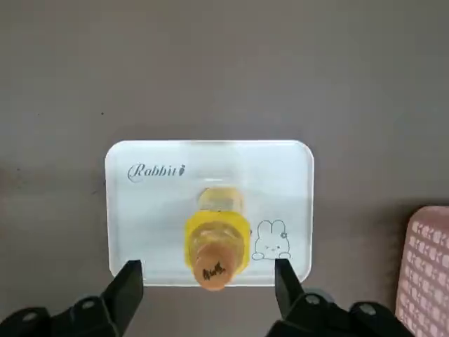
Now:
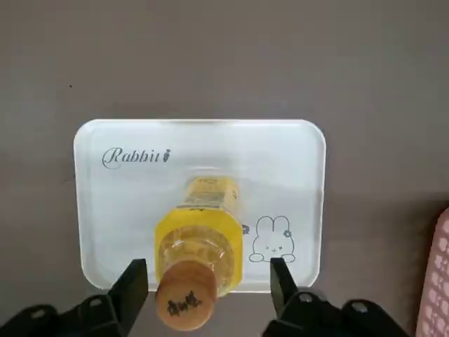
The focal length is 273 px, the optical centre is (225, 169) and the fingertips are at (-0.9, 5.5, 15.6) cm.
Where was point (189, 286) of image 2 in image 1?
[217, 259]
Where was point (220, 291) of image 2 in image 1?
[235, 267]
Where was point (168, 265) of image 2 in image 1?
[199, 247]
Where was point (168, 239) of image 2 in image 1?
[196, 232]
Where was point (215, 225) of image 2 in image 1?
[231, 222]
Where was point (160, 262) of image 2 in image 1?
[191, 248]
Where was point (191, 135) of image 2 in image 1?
[202, 153]
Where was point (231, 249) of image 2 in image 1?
[243, 240]
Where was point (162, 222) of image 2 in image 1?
[189, 220]
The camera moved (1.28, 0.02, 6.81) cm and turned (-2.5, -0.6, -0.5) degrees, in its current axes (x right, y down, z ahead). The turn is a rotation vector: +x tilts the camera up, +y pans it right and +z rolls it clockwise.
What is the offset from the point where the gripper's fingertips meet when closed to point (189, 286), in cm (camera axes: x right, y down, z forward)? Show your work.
Same point in image 1: (217, 259)
Lens distortion: small
Corrected for the turn = (217, 259) rotated by (2.5, 0.6, 0.5) degrees = (219, 246)
Parallax in y = 246 - 286 = -40 px
Pixels from centre = 246 - 169 = 77 px
Depth = (focal length * move down - pixels from centre * move ahead) / parallax = (273 * 0.02 - 77 * 6.81) / (-40) = (5.46 - 524.37) / (-40) = -518.91 / (-40) = 13.0 cm
Right of the camera = (x - centre x) * depth / focal length = (189 - 225) * 13.0 / 273 = -1.7 cm
Down from the camera = (y - centre y) * depth / focal length = (286 - 169) * 13.0 / 273 = 5.6 cm
Offset = (right, down, depth) - fingertips = (-1.7, 5.6, 13.0) - (-0.9, 5.5, 15.6) = (-0.8, 0.1, -2.6) cm
Would closing now pinch that exact spot? maybe
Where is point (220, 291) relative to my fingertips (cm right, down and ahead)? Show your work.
Same point in image 1: (235, 267)
Lens distortion: small
Corrected for the turn = (235, 267) rotated by (2.5, 0.6, 0.5) degrees = (237, 254)
Parallax in y = 254 - 291 = -37 px
Pixels from centre = 254 - 169 = 85 px
Depth = (focal length * move down - pixels from centre * move ahead) / parallax = (273 * 0.02 - 85 * 6.81) / (-37) = (5.46 - 578.85) / (-37) = -573.39 / (-37) = 15.5 cm
Right of the camera = (x - centre x) * depth / focal length = (220 - 225) * 15.5 / 273 = -0.3 cm
Down from the camera = (y - centre y) * depth / focal length = (291 - 169) * 15.5 / 273 = 6.9 cm
Offset = (right, down, depth) - fingertips = (-0.3, 6.9, 15.5) - (-0.9, 5.5, 15.6) = (0.6, 1.4, -0.1) cm
Would closing now pinch that exact spot? maybe
